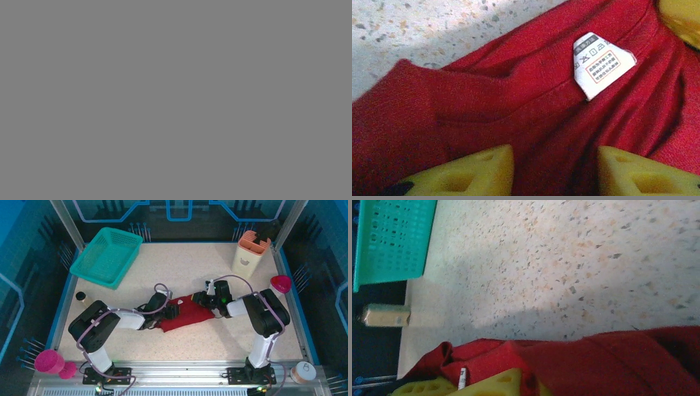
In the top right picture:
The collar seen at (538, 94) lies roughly 1 inch from the fingertips.
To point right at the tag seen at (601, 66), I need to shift 1 inch right and 1 inch up.
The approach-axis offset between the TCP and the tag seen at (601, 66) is 1 inch.
